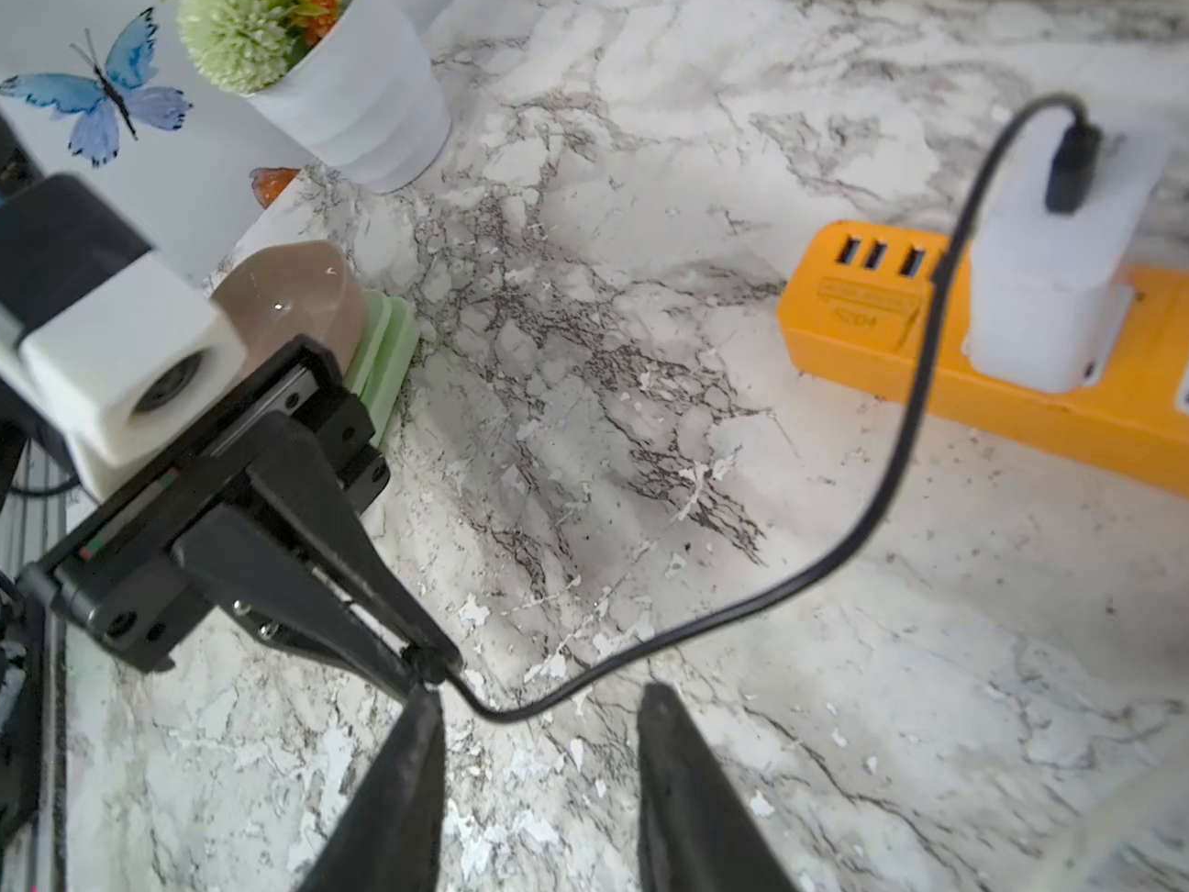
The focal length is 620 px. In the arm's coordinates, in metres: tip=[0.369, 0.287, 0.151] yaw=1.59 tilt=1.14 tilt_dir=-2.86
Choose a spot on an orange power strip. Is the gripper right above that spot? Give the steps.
Orange power strip: pixel (851, 312)
Going straight down, the gripper lands at: (741, 784)
Error right in the image ≈ 0.072 m
Error up in the image ≈ 0.131 m
Image right, in the arm's axes = (cos(yaw), sin(yaw)) = (cos(1.59), sin(1.59)) = (-0.019, 1.000)
Image up, in the arm's axes = (-sin(yaw), cos(yaw)) = (-1.000, -0.019)
Move = error right × image right + error up × image up = 0.072 × (-0.019, 1.000) + 0.131 × (-1.000, -0.019) = (-0.132, 0.070) m
New position = tip + move = (0.369, 0.287) + (-0.132, 0.070) = (0.237, 0.357) m
Length of the move = √((-0.132)² + 0.070²) = 0.149 m
Lined up (within 0.02 m)? 0.149 ≥ 0.02, so no
